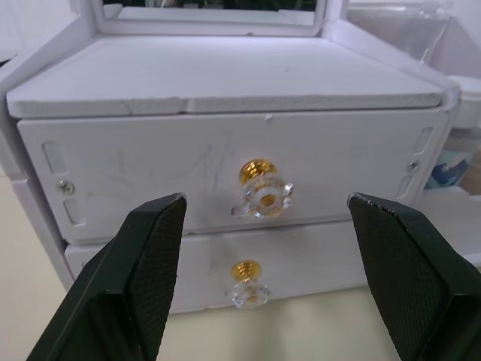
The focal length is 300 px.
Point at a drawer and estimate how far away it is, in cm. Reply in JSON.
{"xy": [121, 163], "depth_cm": 10.0}
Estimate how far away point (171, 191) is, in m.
0.11
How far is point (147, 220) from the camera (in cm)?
7.2
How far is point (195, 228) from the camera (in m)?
0.12
